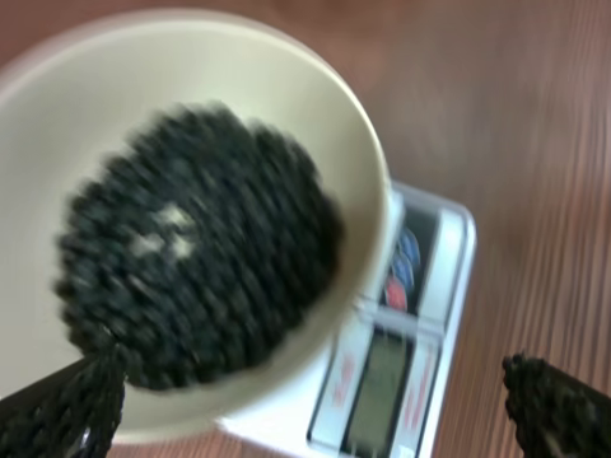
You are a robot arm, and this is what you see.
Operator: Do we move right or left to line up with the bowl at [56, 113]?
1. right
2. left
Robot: 2.
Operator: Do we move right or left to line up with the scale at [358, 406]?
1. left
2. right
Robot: 2.
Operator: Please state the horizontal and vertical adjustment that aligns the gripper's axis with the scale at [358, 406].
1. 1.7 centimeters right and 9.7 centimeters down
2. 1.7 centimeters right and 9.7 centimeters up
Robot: 1.
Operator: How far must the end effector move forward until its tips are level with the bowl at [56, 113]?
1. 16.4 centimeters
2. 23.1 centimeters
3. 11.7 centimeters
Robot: 3.
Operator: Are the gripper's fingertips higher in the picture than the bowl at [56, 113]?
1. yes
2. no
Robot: 2.
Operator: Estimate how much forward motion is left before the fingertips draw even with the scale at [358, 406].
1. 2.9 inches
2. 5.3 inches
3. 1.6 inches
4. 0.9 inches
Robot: 1.
